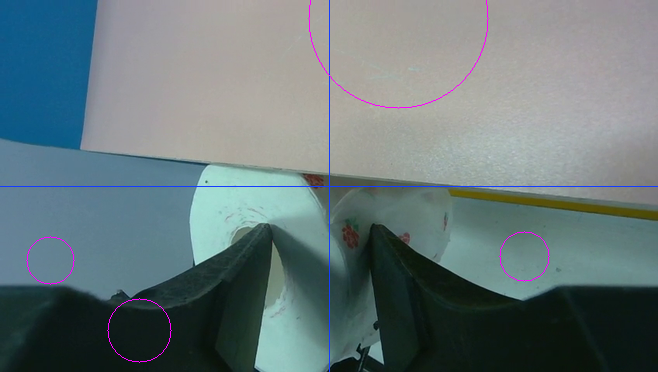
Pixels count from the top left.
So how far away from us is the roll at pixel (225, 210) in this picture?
Somewhere near 16.3 centimeters.
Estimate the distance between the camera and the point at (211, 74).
15.6 centimeters.
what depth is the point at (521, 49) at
Roughly 6.9 centimeters from the viewpoint.
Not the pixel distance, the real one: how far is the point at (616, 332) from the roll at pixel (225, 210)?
15.2 centimeters
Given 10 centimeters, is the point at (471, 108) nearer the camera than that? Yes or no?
Yes.
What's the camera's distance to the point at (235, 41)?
Roughly 14.4 centimeters from the viewpoint.
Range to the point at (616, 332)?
Roughly 3.1 centimeters from the viewpoint.
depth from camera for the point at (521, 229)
That's 42.0 centimeters.
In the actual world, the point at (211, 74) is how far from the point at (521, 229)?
approx 41.3 centimeters
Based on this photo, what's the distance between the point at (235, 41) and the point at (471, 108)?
Somewhere around 10.9 centimeters.
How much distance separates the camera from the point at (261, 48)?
Depth: 13.0 centimeters.
